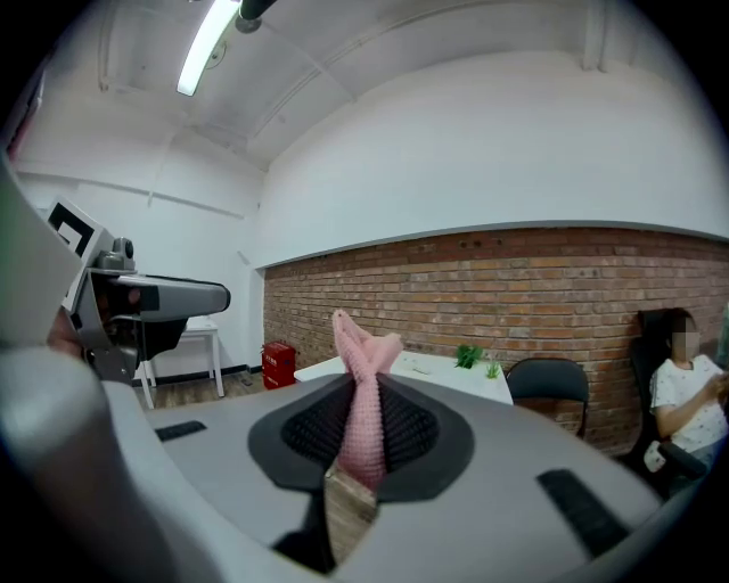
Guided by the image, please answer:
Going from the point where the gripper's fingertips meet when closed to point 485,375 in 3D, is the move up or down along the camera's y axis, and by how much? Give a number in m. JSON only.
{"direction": "down", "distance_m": 0.310}

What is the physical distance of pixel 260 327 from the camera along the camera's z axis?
6.978 feet

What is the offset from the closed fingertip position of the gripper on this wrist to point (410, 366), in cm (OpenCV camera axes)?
(23.2, 32.2, 66.9)

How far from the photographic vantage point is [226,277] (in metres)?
1.875

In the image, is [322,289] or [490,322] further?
[322,289]

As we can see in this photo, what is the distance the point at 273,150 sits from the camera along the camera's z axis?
6.279 feet

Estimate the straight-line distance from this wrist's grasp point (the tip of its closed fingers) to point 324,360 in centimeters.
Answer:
145.4

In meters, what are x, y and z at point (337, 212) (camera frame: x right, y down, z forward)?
(-0.195, -0.567, 1.210)

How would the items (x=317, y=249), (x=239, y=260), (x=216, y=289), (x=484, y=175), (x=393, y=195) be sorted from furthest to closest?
(x=239, y=260) → (x=317, y=249) → (x=393, y=195) → (x=484, y=175) → (x=216, y=289)

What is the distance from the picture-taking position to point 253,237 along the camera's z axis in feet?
7.020

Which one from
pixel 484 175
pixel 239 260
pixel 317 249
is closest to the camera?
pixel 484 175

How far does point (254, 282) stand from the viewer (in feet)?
6.874

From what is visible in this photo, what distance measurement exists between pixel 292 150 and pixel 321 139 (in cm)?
65.4

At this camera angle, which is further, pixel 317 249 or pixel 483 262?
pixel 317 249

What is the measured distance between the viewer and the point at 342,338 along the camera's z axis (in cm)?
12.4

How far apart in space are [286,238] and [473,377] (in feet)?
5.935

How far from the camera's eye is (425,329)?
0.950 metres

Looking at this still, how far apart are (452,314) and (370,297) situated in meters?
0.539

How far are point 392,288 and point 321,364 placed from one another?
617mm

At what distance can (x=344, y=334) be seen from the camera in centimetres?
12.6

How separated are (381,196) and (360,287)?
631mm

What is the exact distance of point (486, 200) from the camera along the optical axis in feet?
2.193

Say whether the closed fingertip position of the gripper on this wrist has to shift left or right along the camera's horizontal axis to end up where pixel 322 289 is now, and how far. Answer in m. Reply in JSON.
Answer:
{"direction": "left", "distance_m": 0.348}

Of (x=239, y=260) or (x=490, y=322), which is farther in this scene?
(x=239, y=260)

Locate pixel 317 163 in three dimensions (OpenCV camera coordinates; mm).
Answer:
(-456, -1222, 1431)

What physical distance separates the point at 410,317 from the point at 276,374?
1.461 meters

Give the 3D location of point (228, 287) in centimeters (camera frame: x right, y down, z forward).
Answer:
(-176.2, -1.4, 190.1)
